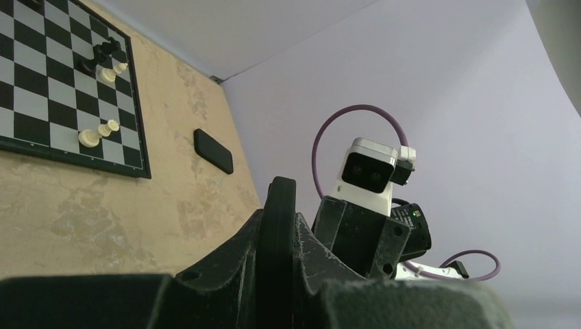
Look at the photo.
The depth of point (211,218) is 65.7 centimetres.
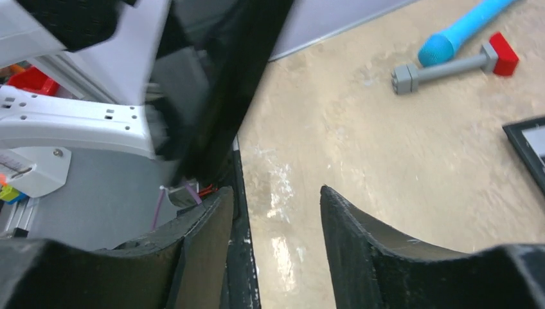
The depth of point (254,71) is 10.3 centimetres.
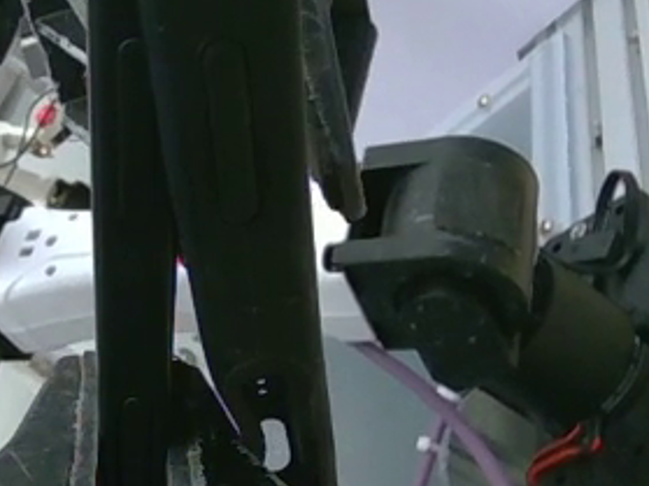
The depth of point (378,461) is 60.8 centimetres.
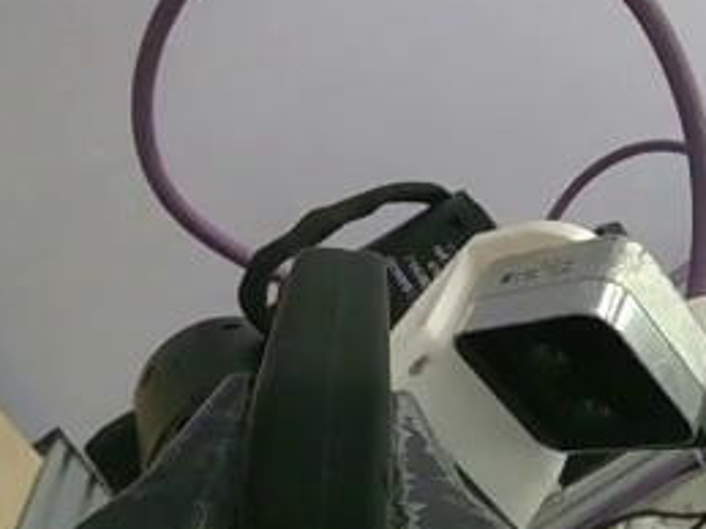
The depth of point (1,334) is 90.8 centimetres.
